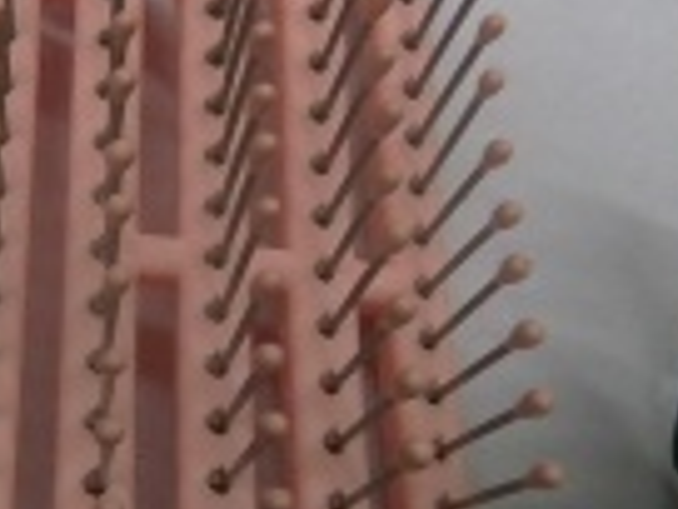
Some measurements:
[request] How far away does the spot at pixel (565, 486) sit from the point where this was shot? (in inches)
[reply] 4.1 in
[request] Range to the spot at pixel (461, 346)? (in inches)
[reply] 4.2 in
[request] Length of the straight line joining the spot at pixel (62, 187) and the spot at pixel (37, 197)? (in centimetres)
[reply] 0.2 cm
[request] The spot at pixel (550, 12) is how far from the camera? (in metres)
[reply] 0.122 m
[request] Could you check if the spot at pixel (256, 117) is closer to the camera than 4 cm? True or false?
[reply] false
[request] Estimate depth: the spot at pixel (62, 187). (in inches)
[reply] 3.5 in
